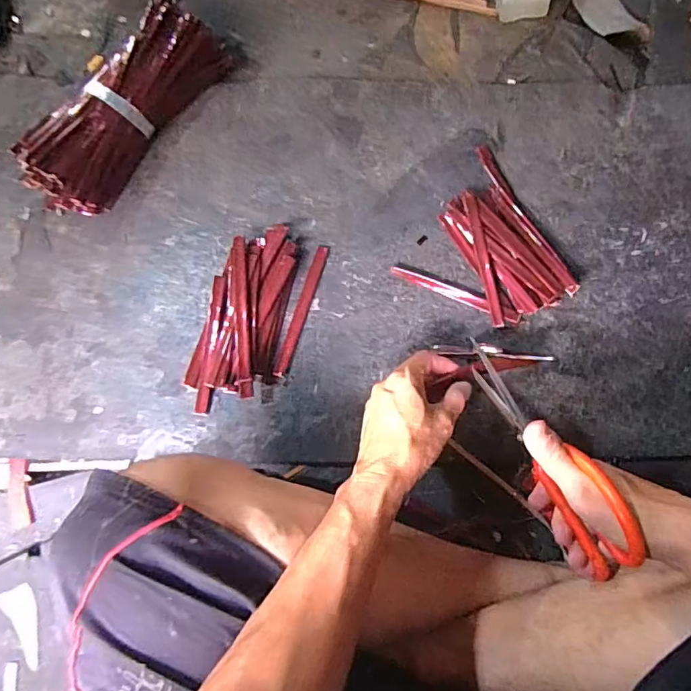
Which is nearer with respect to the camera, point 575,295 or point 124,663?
point 124,663

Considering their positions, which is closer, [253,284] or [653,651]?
[653,651]

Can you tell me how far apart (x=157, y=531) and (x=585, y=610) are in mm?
321

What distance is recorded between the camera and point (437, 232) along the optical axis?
22.03 inches

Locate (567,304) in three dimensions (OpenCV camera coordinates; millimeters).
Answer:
(233, -43, 518)

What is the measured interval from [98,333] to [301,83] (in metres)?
0.354

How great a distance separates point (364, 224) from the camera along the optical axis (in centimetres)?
57.0

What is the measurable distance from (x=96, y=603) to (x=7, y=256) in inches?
16.88

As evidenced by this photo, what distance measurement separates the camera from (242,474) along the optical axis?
0.414 metres

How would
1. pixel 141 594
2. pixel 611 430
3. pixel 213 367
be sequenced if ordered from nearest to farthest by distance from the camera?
1. pixel 141 594
2. pixel 611 430
3. pixel 213 367

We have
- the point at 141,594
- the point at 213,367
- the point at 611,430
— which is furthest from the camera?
the point at 213,367

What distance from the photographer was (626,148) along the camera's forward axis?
1.733 feet

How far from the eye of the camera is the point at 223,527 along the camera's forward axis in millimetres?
363

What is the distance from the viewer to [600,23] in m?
0.608

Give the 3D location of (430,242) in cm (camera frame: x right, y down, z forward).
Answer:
(9.5, -11.1, 55.9)

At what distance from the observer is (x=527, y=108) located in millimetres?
559

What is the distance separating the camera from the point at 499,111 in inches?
22.08

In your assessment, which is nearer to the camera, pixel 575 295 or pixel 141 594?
pixel 141 594

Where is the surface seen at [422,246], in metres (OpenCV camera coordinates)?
(0.086, -0.107, 0.560)

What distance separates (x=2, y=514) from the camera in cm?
57.0

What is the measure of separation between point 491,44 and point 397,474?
1.715ft

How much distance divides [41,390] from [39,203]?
208 mm

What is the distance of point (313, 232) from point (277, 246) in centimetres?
4.6
